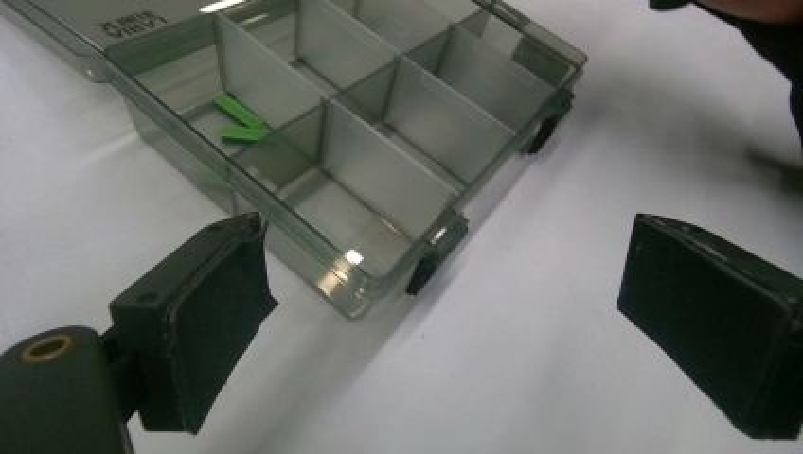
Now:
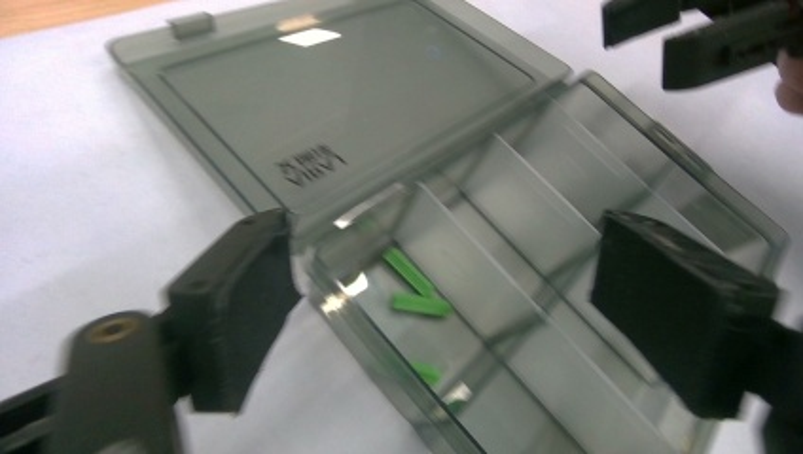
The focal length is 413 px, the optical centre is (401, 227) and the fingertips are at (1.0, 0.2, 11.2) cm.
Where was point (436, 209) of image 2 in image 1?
[235, 32]
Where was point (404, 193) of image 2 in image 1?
[208, 25]
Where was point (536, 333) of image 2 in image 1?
[333, 122]
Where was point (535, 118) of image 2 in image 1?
out of view
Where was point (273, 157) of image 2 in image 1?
[94, 19]
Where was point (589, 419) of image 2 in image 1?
[397, 196]
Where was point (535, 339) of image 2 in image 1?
[334, 130]
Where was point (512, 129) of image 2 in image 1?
out of view
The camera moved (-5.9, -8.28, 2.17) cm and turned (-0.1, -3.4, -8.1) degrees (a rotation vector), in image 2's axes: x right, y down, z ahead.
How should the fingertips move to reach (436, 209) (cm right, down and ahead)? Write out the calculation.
In image 1: (235, 32)
Lens distortion: small
Corrected for the turn = (235, 32) rotated by (0.1, 3.4, 8.1) degrees = (291, 16)
Shift in y = 16 - 209 = -193 px
Pixels from centre = 16 - 227 = -211 px
Depth = (focal length · move down - pixels from centre · move ahead) / shift = (413 · (-8.28) - (-211) · 2.17) / (-193) = (-3419.64 - (-457.87)) / (-193) = -2961.77 / (-193) = 15.3 cm
Right of the camera = (x - centre x) · depth / focal length = (436 - 401) · 15.3 / 413 = 1.3 cm
Down from the camera = (y - centre y) · depth / focal length = (209 - 227) · 15.3 / 413 = -0.7 cm
From the fingertips = (right, down, depth) - fingertips = (1.3, -0.7, 15.3) - (1.0, 0.2, 11.2) = (0.3, -0.9, 4.1) cm
If I closed now, would that point be between the fingertips? no
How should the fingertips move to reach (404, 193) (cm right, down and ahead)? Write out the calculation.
In image 1: (208, 25)
Lens distortion: small
Corrected for the turn = (208, 25) rotated by (0.1, 3.4, 8.1) degrees = (266, 6)
Shift in y = 6 - 193 = -187 px
Pixels from centre = 6 - 227 = -221 px
Depth = (focal length · move down - pixels from centre · move ahead) / shift = (413 · (-8.28) - (-221) · 2.17) / (-187) = (-3419.64 - (-479.57)) / (-187) = -2940.07 / (-187) = 15.7 cm
Right of the camera = (x - centre x) · depth / focal length = (404 - 401) · 15.7 / 413 = 0.1 cm
Down from the camera = (y - centre y) · depth / focal length = (193 - 227) · 15.7 / 413 = -1.3 cm
From the fingertips = (right, down, depth) - fingertips = (0.1, -1.3, 15.7) - (1.0, 0.2, 11.2) = (-0.9, -1.5, 4.5) cm
If I closed now, would that point be between the fingertips? no
